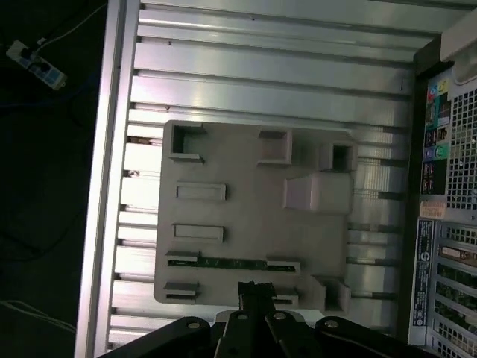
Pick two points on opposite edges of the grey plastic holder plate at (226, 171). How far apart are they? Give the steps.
Physical span ≈ 21.5 cm
Edges: (159, 211), (346, 222)
Apparent span = √((346 − 159)² + (222 − 211)²) = 187 px
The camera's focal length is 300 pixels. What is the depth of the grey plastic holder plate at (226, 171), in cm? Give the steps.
Distance from the camera = focal length × physical span / apparent span = 300 × 21.5 / 187 = 34.5 cm
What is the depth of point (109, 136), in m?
0.344
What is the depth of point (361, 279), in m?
0.346
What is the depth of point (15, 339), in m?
1.142
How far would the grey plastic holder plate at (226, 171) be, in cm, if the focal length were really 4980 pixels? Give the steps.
Distance from the camera = focal length × physical span / apparent span = 4980 × 21.5 / 187 = 572.6 cm
